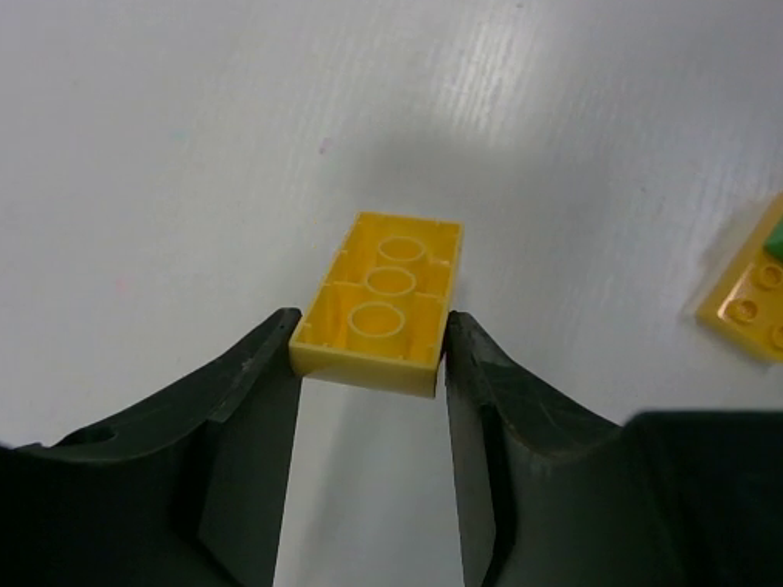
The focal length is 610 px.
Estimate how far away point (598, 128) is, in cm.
25.1
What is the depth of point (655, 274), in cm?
24.0
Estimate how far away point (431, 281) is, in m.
0.157
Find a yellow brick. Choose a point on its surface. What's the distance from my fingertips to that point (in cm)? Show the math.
Where the fingertips would meet: at (365, 309), depth ≈ 14.9 cm
Yellow brick: at (379, 298), depth ≈ 14.4 cm
Forward = object depth - fingertip depth = 14.4 - 14.9 = -0.5 cm
Right of the fingertips ≈ 0.3 cm
Down from the fingertips ≈ -0.3 cm
Straight-line distance = √(forward² + right² + down²) = √((-0.5)² + 0.3² + (-0.3)²) = 0.7 cm
